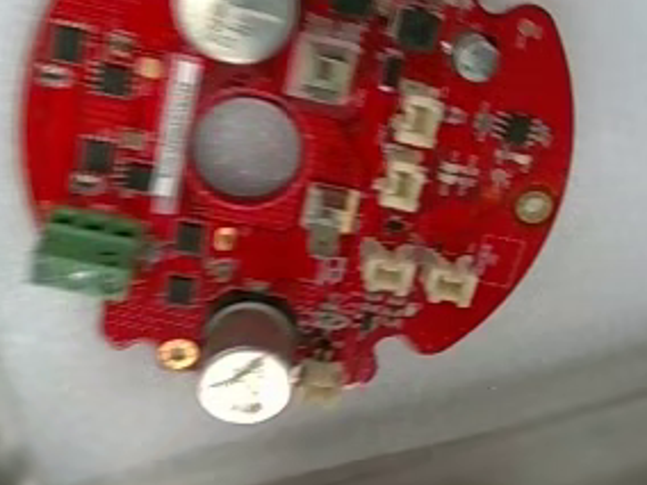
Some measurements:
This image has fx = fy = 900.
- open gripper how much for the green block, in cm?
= 1.6
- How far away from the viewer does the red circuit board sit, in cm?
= 14.9
